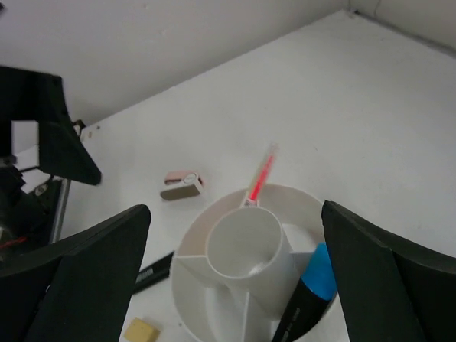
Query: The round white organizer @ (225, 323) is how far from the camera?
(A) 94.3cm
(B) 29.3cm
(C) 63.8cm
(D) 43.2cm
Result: (B) 29.3cm
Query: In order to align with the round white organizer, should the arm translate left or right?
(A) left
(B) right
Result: (A) left
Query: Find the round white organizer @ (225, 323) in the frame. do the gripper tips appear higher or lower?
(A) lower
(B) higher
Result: (B) higher
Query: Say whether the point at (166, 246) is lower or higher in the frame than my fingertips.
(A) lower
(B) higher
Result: (A) lower
